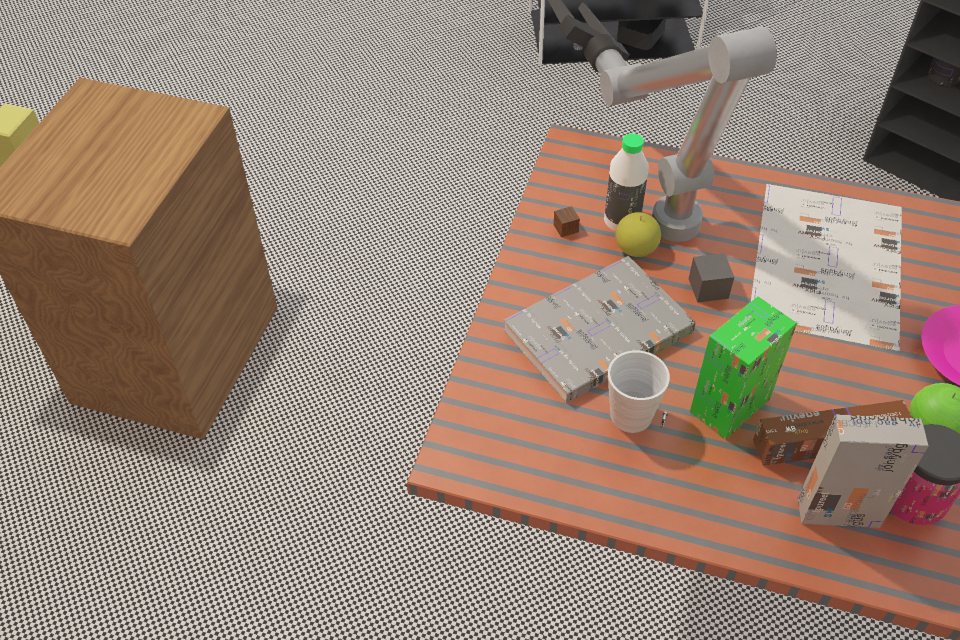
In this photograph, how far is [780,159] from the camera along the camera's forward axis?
3.01 metres

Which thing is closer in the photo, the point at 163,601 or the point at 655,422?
the point at 655,422

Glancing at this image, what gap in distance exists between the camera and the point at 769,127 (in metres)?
3.10

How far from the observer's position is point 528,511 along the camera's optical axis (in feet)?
4.27

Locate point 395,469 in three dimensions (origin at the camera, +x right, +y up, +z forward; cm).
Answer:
(-19.1, -33.7, 235.2)

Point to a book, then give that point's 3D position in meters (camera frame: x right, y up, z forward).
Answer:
[597,326], at (0.165, -0.009, 1.462)

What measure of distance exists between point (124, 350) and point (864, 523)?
1541 mm

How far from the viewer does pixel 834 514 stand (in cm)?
126.7

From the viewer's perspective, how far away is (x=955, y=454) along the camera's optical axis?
1227 millimetres

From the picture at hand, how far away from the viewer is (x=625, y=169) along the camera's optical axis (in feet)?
4.99

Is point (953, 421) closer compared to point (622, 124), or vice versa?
point (953, 421)

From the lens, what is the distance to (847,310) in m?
1.51

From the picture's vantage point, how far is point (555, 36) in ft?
11.10

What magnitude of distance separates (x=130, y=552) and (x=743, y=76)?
64.36 inches

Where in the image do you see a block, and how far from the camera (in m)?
(566, 221), 1.586 m

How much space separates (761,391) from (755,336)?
115 millimetres

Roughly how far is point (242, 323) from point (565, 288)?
1178 millimetres

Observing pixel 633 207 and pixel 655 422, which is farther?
pixel 633 207

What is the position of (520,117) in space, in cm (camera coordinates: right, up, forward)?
(12.2, 60.9, 313.3)
